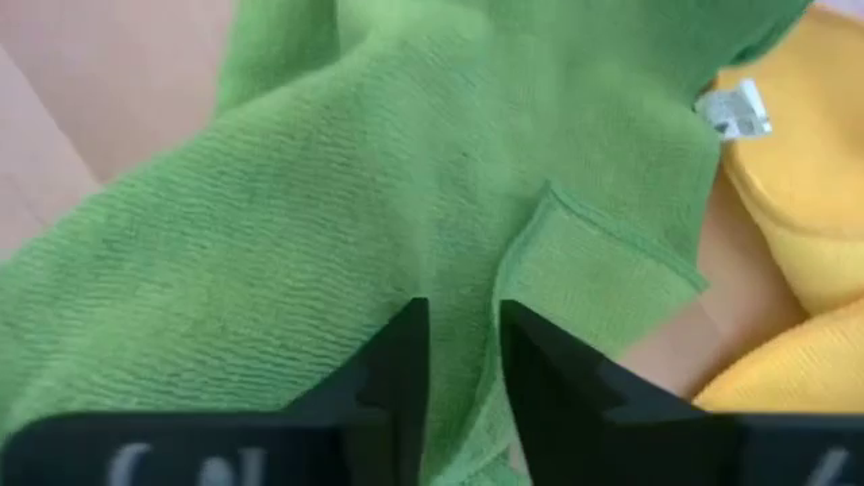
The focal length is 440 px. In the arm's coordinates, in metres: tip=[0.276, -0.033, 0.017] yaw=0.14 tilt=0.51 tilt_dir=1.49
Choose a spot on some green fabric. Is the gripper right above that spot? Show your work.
Green fabric: pixel (454, 149)
Going straight down, the gripper lands at: (465, 317)
Error right in the picture ≈ -0.003 m
Error up in the picture ≈ 0.047 m
Picture right, in the arm's axes = (cos(yaw), sin(yaw)) = (cos(0.14), sin(0.14)) = (0.990, 0.140)
Picture up, in the arm's axes = (-sin(yaw), cos(yaw)) = (-0.140, 0.990)
Move = error right × picture right + error up × picture up = -0.003 × (0.990, 0.140) + 0.047 × (-0.140, 0.990) = (-0.010, 0.046) m
Goal = tip + move = (0.276, -0.033) + (-0.010, 0.046) = (0.266, 0.013) m
Length of the move = √((-0.010)² + 0.046²) = 0.047 m
Lined up (within 0.02 m)? 0.047 ≥ 0.02, so no
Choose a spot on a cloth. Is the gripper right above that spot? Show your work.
Cloth: pixel (797, 169)
Going straight down, the gripper lands at: (465, 317)
Error right in the picture ≈ 0.124 m
Error up in the picture ≈ 0.051 m
Picture right, in the arm's axes = (cos(yaw), sin(yaw)) = (cos(0.14), sin(0.14)) = (0.990, 0.140)
Picture up, in the arm's axes = (-sin(yaw), cos(yaw)) = (-0.140, 0.990)
Move = error right × picture right + error up × picture up = 0.124 × (0.990, 0.140) + 0.051 × (-0.140, 0.990) = (0.116, 0.068) m
Goal = tip + move = (0.276, -0.033) + (0.116, 0.068) = (0.392, 0.035) m
Length of the move = √(0.116² + 0.068²) = 0.134 m
Lined up (within 0.02 m)? 0.134 ≥ 0.02, so no
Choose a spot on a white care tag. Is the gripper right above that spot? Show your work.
White care tag: pixel (733, 110)
Going straight down, the gripper lands at: (465, 317)
Error right in the picture ≈ 0.101 m
Error up in the picture ≈ 0.072 m
Picture right, in the arm's axes = (cos(yaw), sin(yaw)) = (cos(0.14), sin(0.14)) = (0.990, 0.140)
Picture up, in the arm's axes = (-sin(yaw), cos(yaw)) = (-0.140, 0.990)
Move = error right × picture right + error up × picture up = 0.101 × (0.990, 0.140) + 0.072 × (-0.140, 0.990) = (0.090, 0.085) m
Goal = tip + move = (0.276, -0.033) + (0.090, 0.085) = (0.366, 0.052) m
Length of the move = √(0.090² + 0.085²) = 0.124 m
Lined up (within 0.02 m)? 0.124 ≥ 0.02, so no
